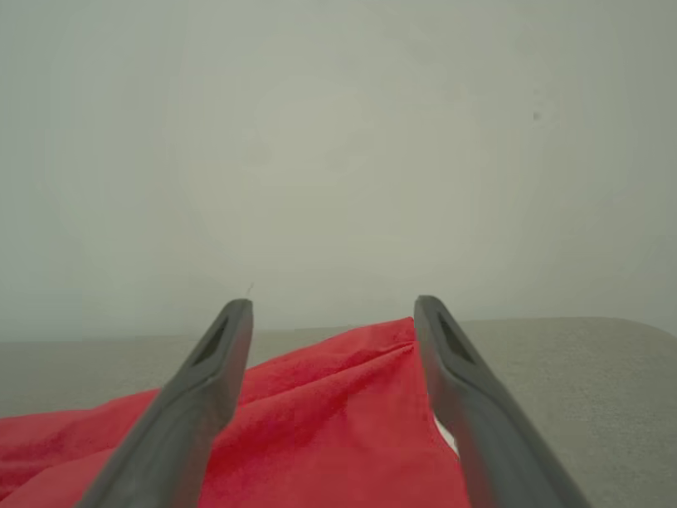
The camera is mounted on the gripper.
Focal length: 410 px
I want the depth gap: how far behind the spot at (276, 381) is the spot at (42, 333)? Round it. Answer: Approximately 14 inches.
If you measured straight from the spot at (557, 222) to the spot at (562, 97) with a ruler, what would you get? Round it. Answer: About 6 inches.
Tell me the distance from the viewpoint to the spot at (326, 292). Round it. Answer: About 24 inches.
